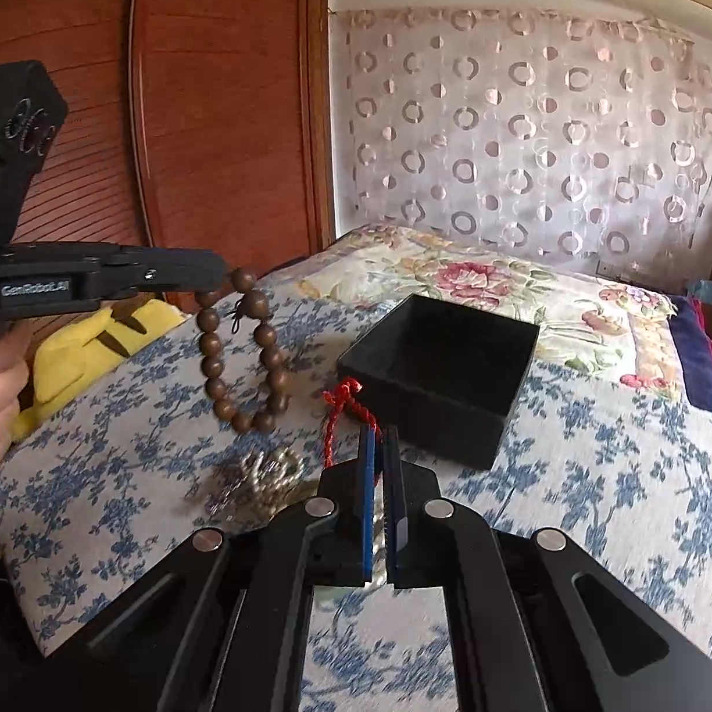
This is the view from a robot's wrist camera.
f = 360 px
From which side should air be blown at the yellow plush toy to move it toward the photo's middle, left or right?
=> left
If the gripper is at the image centre, which way, right or left, must it move in the image to reach the yellow plush toy?
=> left
In a list sorted by decreasing x-coordinate, would an object exactly at the image centre come before or after the blue-flowered cloth at (649, 482)?
=> after
